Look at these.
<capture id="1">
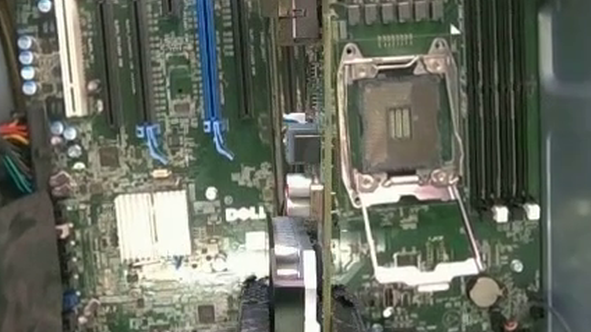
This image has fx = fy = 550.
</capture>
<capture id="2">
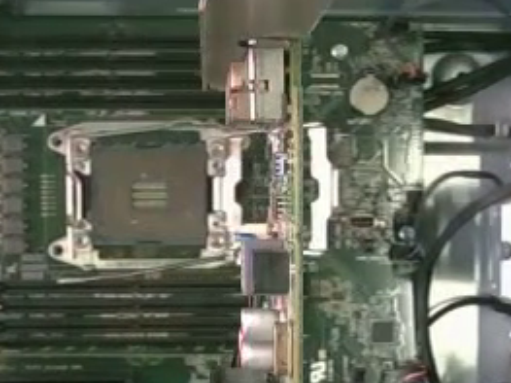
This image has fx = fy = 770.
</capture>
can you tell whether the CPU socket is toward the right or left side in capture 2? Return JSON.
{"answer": "left"}
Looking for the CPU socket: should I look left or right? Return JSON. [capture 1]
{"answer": "right"}
